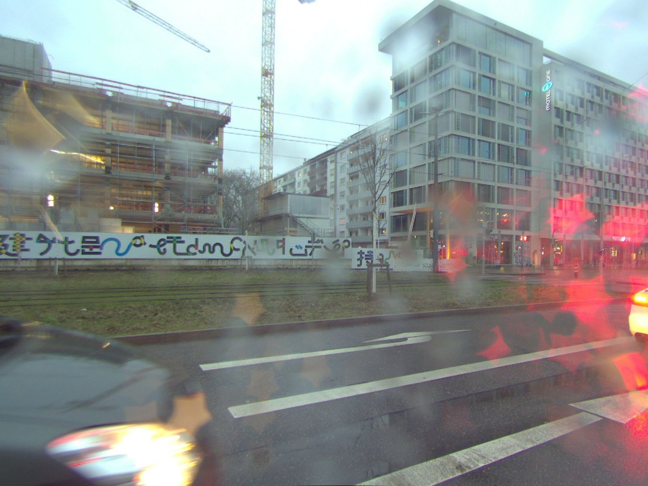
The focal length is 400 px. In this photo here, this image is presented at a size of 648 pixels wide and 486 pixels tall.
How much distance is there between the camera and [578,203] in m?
65.9

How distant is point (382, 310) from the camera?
27.3 ft

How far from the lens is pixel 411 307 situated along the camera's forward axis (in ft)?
29.4

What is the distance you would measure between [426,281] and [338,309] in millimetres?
11208

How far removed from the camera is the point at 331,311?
8.26 m

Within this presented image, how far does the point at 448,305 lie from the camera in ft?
30.6

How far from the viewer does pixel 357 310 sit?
846 centimetres

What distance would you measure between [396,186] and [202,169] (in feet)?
99.3

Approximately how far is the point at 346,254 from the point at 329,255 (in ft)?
5.90

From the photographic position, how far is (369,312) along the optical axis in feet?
26.2

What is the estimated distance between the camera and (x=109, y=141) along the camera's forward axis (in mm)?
42108

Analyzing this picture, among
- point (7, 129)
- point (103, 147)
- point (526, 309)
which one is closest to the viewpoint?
point (526, 309)

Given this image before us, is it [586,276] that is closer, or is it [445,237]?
[586,276]

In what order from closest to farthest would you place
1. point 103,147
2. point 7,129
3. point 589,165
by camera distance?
point 7,129 → point 103,147 → point 589,165

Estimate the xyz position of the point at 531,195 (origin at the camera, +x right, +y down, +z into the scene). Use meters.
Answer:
(33.55, -7.30, 62.64)

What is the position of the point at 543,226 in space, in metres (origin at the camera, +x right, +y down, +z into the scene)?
(35.01, -2.51, 61.85)

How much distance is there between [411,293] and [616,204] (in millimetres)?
77240

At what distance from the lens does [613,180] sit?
70.3 meters

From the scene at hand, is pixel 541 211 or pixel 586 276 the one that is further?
pixel 541 211

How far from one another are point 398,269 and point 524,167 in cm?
4562

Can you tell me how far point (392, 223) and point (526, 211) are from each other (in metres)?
22.5

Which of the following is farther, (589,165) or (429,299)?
(589,165)

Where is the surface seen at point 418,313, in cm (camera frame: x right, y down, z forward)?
(208, 147, 857)
